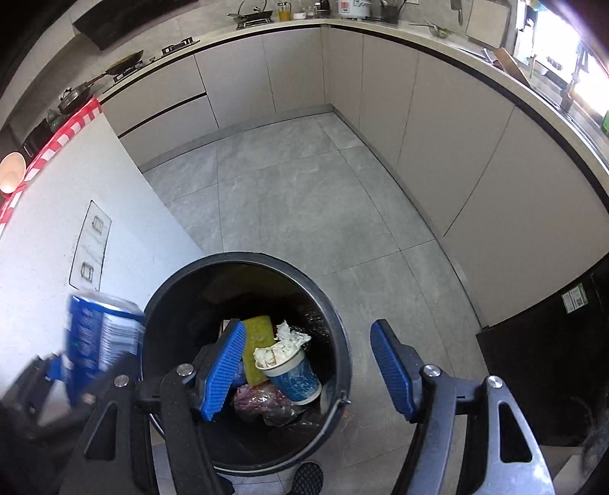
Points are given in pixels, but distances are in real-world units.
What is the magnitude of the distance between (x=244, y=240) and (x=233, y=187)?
15.11 inches

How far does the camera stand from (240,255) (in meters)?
0.252

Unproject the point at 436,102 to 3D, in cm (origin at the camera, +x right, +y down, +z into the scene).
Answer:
(46.2, -57.2, 60.0)

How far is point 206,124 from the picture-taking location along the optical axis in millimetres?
1367

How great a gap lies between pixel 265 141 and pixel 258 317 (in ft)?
4.715

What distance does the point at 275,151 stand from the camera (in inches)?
54.04

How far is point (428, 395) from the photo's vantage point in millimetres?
62

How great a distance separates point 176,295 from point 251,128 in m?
1.676

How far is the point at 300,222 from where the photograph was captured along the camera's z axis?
43.30 inches

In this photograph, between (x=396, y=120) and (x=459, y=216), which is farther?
(x=396, y=120)

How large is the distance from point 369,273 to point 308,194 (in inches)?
20.59

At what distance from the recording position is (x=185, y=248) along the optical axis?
752 millimetres

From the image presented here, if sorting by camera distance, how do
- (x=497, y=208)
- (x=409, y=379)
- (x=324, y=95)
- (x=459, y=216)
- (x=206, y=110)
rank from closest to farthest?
(x=409, y=379)
(x=497, y=208)
(x=459, y=216)
(x=206, y=110)
(x=324, y=95)

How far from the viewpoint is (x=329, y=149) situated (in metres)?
1.346

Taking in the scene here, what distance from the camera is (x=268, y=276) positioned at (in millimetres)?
260

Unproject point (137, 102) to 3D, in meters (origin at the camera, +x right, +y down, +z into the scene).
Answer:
(-1.123, -1.058, 0.967)

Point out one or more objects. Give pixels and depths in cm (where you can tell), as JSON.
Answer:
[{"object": "black bin", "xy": [335, 324], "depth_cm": 21.2}, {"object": "blue paper cup", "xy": [295, 375], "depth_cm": 28.0}, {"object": "crumpled tissue", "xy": [284, 345], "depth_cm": 29.7}, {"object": "can", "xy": [101, 331]}, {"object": "yellow sponge", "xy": [259, 343], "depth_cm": 32.3}]

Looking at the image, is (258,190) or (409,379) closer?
(409,379)
